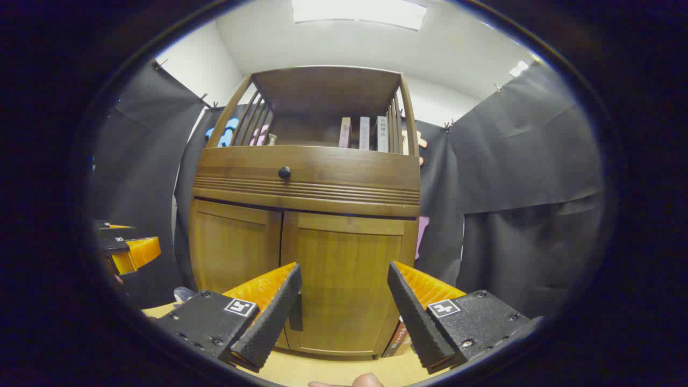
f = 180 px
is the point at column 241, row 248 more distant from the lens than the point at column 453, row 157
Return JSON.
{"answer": false}
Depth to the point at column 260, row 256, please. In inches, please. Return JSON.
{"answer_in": 11.9}
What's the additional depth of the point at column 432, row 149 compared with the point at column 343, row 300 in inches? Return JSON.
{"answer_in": 29.3}
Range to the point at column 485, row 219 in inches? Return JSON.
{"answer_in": 26.4}
